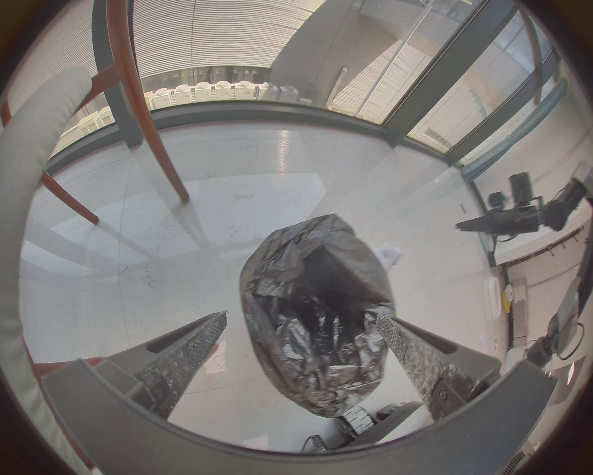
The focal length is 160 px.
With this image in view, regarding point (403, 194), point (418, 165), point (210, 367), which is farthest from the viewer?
point (418, 165)

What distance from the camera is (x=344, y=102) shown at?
2.292 ft

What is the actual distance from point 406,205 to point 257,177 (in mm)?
751

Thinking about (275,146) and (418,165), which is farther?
(418,165)

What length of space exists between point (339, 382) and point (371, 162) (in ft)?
2.970

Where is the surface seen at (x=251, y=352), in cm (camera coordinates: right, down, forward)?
(-11.1, 28.6, 34.3)

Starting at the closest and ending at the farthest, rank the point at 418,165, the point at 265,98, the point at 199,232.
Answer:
the point at 199,232 → the point at 265,98 → the point at 418,165

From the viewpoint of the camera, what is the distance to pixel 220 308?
1.182 feet

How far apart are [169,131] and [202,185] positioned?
1.141 ft

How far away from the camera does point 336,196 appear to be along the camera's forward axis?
595 mm

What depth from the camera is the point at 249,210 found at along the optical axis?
0.471 meters

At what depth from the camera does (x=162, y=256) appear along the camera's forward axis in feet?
1.148

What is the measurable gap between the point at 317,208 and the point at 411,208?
58.8cm

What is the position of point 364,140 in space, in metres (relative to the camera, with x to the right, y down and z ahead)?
(0.417, -0.584, 0.835)

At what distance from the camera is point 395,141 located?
0.886 m

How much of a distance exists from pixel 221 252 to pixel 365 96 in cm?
105.5

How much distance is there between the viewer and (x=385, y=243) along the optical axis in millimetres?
598

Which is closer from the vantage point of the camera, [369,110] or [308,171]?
[308,171]

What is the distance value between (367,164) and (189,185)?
79.8 centimetres

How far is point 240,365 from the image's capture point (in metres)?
0.322

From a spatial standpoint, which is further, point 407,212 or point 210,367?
point 407,212

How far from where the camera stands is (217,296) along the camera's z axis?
1.203 feet

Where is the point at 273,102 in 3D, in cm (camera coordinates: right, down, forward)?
(-10.4, -63.7, 61.6)
